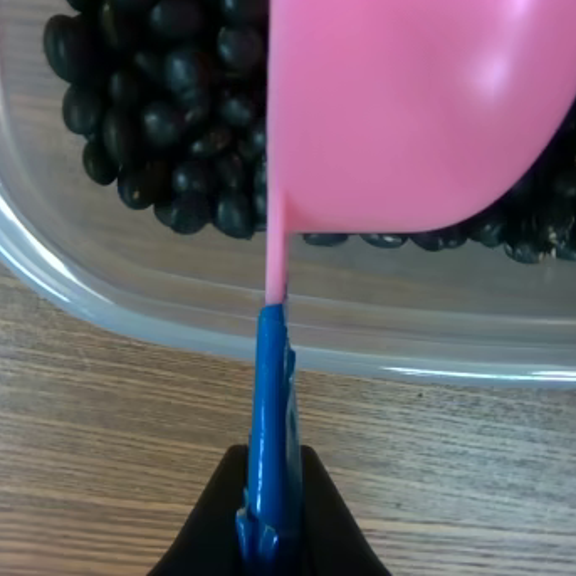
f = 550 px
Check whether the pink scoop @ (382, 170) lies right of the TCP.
Yes.

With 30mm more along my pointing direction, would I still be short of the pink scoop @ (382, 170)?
No.

